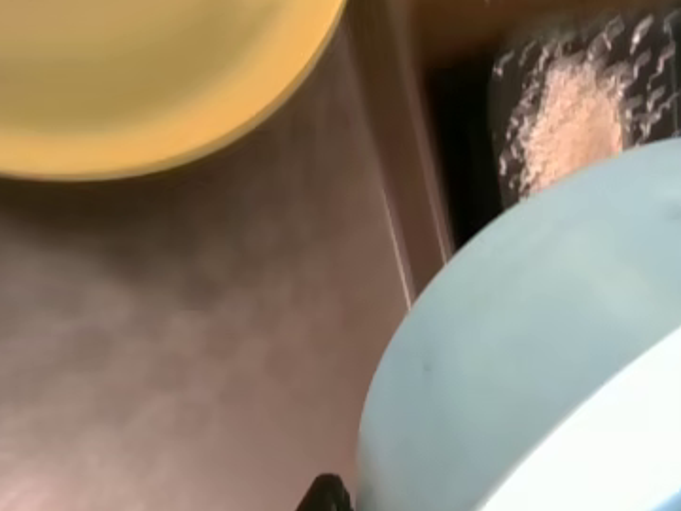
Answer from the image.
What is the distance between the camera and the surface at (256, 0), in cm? 19.0 centimeters.
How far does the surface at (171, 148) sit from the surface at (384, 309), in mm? 110 millimeters.
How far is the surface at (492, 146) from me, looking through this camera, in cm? 27.8 centimeters.
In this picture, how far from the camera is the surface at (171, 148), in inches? 6.6 inches.
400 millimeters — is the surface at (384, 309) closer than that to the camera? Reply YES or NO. YES.
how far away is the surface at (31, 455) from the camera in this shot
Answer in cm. 16.2 centimeters.
